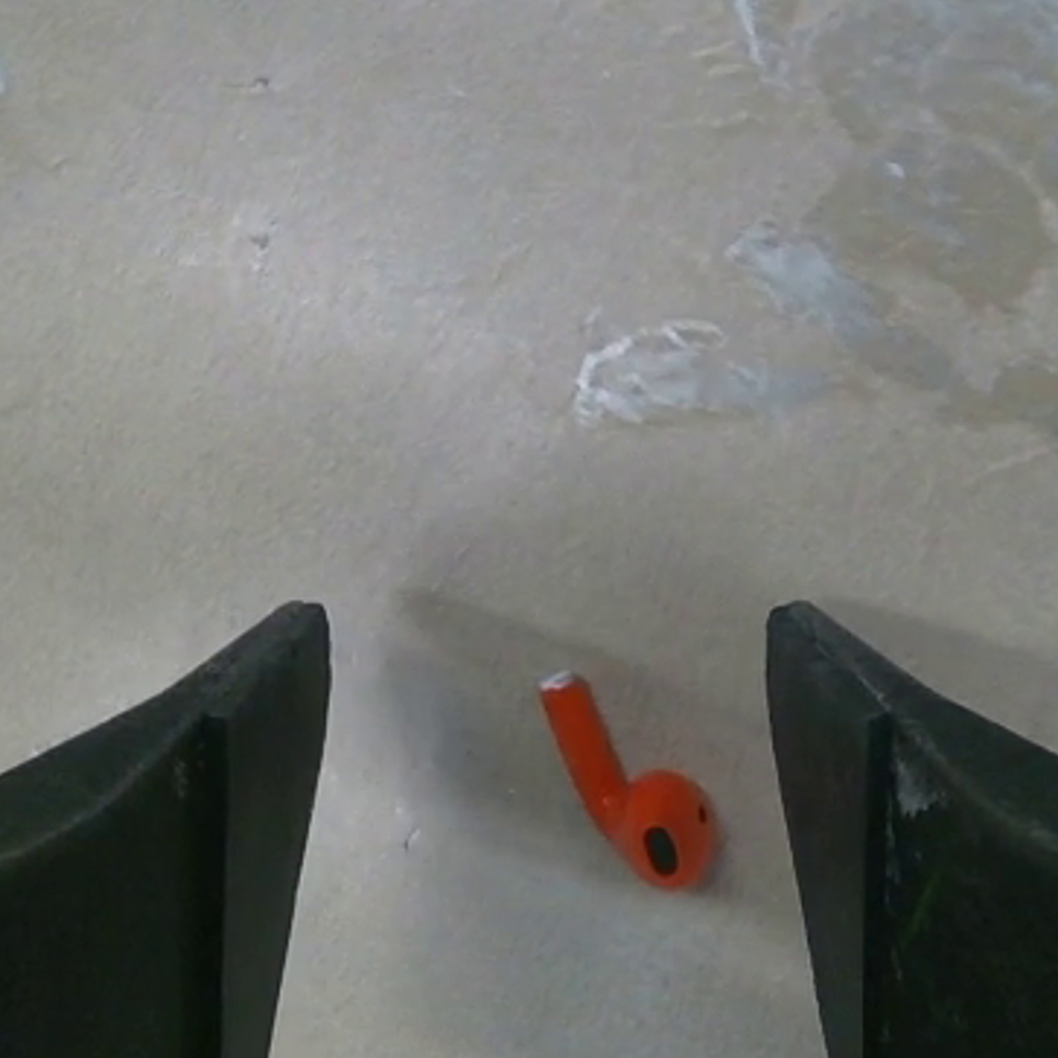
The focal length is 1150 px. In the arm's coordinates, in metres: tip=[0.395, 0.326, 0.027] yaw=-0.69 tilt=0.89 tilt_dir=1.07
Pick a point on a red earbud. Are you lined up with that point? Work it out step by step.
Red earbud: at (657, 817)
Spot straight below the gripper: (567, 615)
Error right in the picture ≈ 0.015 m
Error up in the picture ≈ -0.024 m
Picture right, in the arm's axes = (cos(yaw), sin(yaw)) = (cos(-0.69), sin(-0.69)) = (0.771, -0.637)
Picture up, in the arm's axes = (-sin(yaw), cos(yaw)) = (0.637, 0.771)
Move = error right × picture right + error up × picture up = 0.015 × (0.771, -0.637) + (-0.024) × (0.637, 0.771) = (-0.004, -0.028) m
Target = tip + move = (0.395, 0.326) + (-0.004, -0.028) = (0.391, 0.298) m
Distance to move = √((-0.004)² + (-0.028)²) = 0.028 m
Lined up (within 0.02 m)? 0.028 ≥ 0.02, so no
